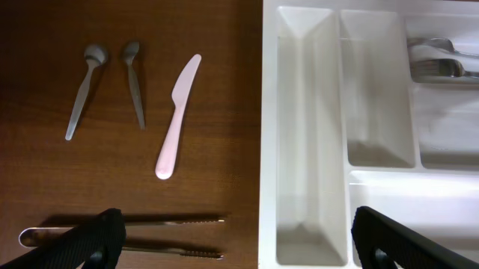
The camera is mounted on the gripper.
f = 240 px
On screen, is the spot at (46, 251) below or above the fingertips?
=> Below.
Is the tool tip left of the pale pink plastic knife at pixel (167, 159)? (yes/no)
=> No.
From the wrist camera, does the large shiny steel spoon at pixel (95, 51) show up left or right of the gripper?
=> left
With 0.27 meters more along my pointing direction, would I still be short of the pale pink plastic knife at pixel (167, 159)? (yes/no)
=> No.
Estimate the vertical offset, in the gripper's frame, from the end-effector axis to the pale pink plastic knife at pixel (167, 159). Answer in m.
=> down 0.087
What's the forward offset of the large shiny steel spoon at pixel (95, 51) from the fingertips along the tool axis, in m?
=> 0.272
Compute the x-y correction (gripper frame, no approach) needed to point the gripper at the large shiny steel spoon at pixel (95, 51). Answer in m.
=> left 0.196 and up 0.030
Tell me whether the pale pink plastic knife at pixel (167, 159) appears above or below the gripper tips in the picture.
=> Above.
